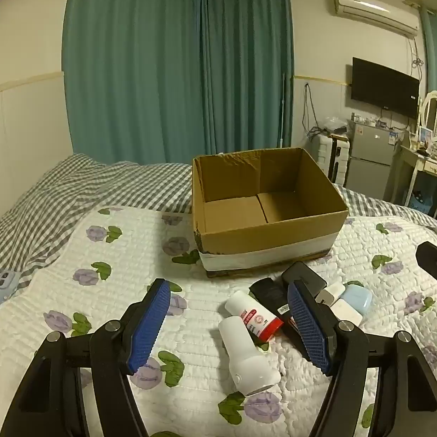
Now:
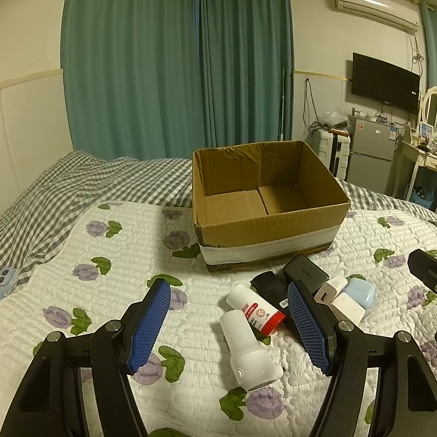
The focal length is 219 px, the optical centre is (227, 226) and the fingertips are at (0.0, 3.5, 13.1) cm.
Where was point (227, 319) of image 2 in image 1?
[226, 325]
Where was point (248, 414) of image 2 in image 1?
[246, 418]
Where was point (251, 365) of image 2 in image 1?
[249, 371]
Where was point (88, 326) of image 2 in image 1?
[89, 330]
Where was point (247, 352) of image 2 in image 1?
[245, 358]
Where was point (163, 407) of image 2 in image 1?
[162, 411]
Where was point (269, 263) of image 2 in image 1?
[267, 269]
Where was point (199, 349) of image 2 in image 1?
[198, 354]
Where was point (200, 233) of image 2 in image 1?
[200, 240]
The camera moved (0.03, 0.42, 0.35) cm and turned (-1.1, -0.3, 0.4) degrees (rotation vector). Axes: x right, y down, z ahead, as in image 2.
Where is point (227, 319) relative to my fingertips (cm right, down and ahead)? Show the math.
Match in image 1: (226, 325)
Lens distortion: small
With the camera's turn undone = (226, 325) rotated by (1.1, 0.3, -0.4) degrees = (228, 320)
Parallax in x = 228 − 227 = 1 px, too small to triangulate
Depth by eye ≈ 24.5 cm
Right of the camera ≈ 0.0 cm
Down from the camera ≈ 11.1 cm
Offset = (right, down, depth) − fingertips = (0.0, 11.1, 24.5) − (0.0, 3.5, 13.1) = (0.0, 7.6, 11.4) cm
Would the fingertips close on that exact spot? no
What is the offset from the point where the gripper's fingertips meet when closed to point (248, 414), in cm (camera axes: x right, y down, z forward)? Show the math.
Match in image 1: (246, 418)
Lens distortion: too large to triangulate
Depth by eye ≈ 16.5 cm
Right of the camera ≈ 2.2 cm
Down from the camera ≈ 19.6 cm
Offset = (right, down, depth) − fingertips = (2.2, 19.6, 16.5) − (0.0, 3.5, 13.1) = (2.2, 16.1, 3.4) cm
Would the fingertips close on that exact spot? no
